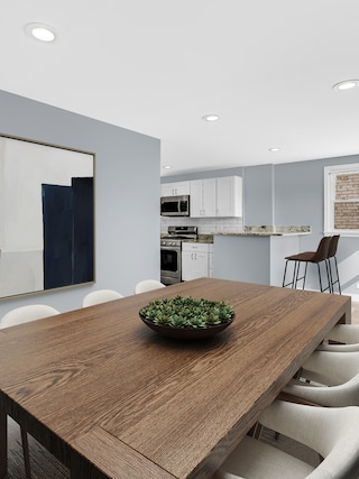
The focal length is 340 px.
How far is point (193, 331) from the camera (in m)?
1.37
